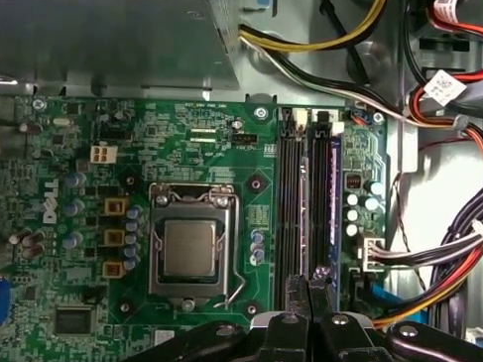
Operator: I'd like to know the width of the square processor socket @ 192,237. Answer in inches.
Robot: approx. 1.2 in
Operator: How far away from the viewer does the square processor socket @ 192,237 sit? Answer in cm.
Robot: approx. 22.9 cm
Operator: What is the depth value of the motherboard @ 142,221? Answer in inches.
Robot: approx. 9.1 in
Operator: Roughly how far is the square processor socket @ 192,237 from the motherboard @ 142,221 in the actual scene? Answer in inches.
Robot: approx. 1.3 in
